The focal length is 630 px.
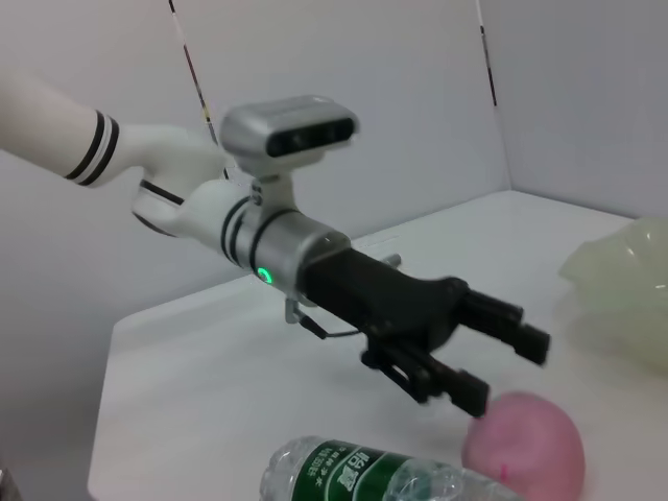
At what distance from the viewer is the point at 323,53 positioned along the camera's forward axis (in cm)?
81.8

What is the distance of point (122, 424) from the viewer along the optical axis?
1.838 ft

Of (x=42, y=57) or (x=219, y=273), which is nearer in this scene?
(x=42, y=57)

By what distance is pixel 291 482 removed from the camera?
0.334 metres

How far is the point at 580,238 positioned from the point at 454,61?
0.320 m

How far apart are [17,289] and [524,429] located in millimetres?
662

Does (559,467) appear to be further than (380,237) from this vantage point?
No

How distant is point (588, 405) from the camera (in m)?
0.420

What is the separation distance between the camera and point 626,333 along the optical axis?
0.445 m

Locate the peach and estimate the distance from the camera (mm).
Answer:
(526,447), 345 mm

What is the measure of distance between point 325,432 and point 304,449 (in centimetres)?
12.0

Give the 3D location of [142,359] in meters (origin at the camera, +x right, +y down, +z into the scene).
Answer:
(-0.215, 0.117, 0.688)

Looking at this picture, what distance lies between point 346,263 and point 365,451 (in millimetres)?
119

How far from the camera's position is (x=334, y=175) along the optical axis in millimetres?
867

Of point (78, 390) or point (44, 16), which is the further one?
point (78, 390)

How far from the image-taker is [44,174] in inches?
29.98

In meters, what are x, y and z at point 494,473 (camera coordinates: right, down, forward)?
(0.082, 0.118, 0.339)

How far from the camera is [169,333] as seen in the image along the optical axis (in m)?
0.742
